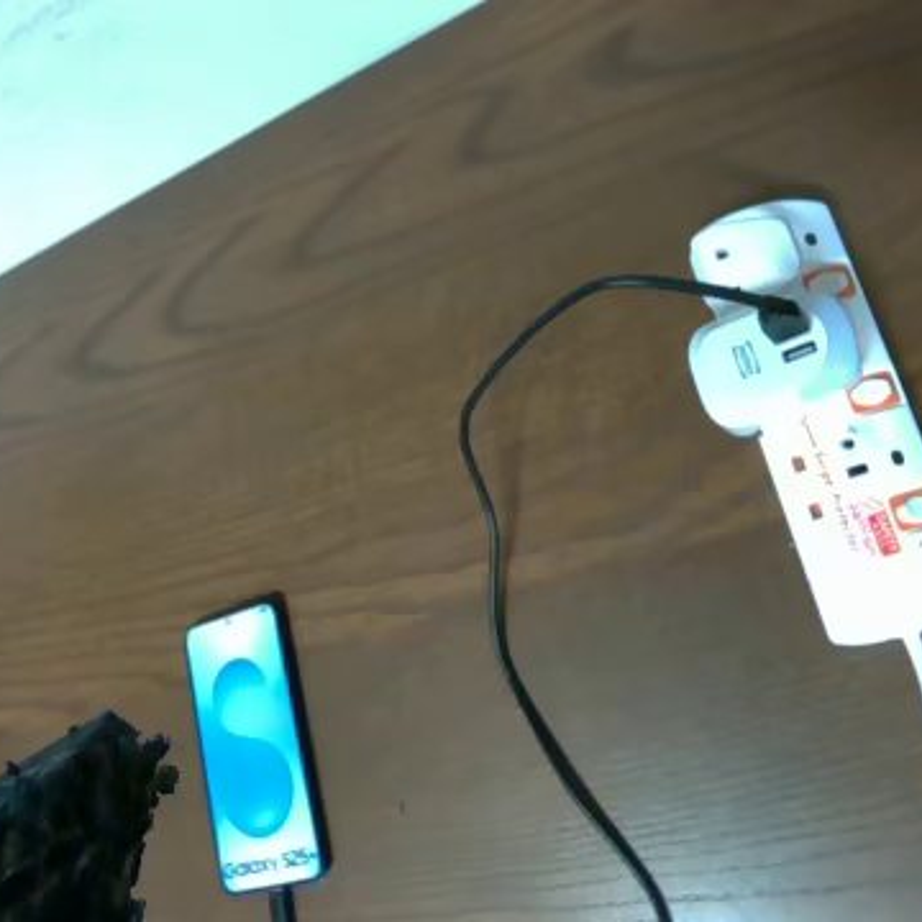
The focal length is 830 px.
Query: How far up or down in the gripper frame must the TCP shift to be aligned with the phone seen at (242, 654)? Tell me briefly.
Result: Move 24.2 cm down.
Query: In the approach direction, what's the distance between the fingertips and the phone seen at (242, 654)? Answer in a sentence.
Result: In the pointing direction, the distance still to close between the jaws and the phone seen at (242, 654) is 32.9 cm.
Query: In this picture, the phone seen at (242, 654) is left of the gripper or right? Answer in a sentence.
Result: The lateral correction needed for the phone seen at (242, 654) is to the left.
